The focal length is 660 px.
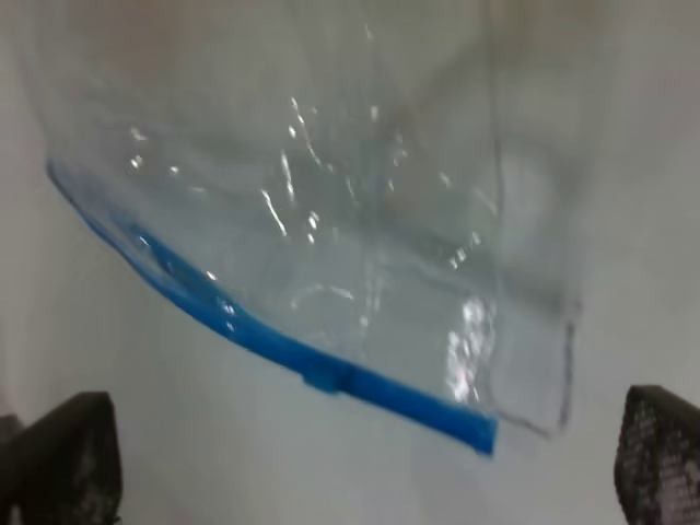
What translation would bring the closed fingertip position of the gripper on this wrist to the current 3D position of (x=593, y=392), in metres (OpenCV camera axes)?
(0.067, 0.006, 0.075)

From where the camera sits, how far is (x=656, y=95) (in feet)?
0.583

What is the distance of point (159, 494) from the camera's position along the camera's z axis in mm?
407

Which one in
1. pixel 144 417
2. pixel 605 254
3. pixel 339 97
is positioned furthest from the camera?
pixel 144 417

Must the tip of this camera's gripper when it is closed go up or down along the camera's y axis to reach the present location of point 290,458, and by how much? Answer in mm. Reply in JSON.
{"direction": "down", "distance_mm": 58}

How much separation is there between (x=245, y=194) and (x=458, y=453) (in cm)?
15.9

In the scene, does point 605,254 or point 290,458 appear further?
point 290,458

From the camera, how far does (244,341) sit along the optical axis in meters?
0.325

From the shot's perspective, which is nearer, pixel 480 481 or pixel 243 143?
pixel 480 481

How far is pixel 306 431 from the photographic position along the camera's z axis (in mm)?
296

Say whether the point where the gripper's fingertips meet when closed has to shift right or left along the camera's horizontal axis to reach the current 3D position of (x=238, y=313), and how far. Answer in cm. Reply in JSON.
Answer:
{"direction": "left", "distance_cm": 5.9}

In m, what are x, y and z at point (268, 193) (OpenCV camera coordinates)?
(-0.037, -0.034, 0.304)

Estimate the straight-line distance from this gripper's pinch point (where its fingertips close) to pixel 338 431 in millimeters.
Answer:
165

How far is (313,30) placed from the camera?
0.274 m

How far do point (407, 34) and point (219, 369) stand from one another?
0.647ft

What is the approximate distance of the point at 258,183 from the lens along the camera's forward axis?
309 millimetres

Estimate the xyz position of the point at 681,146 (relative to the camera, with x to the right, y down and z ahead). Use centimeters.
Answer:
(8.7, -3.2, 17.4)

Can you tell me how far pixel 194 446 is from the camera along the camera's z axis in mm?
371

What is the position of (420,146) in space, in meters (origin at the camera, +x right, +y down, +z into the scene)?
(0.026, -0.043, 0.236)

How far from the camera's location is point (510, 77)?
0.208 meters

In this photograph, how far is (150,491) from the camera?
416 millimetres

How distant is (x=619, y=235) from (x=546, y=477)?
7.9cm

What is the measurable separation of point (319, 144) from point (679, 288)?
5.98 inches

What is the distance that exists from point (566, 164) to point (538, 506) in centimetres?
10.7

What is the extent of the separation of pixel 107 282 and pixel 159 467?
4.89 inches

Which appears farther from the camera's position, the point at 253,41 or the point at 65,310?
the point at 65,310

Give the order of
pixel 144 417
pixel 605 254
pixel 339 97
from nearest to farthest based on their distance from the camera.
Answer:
pixel 605 254 → pixel 339 97 → pixel 144 417
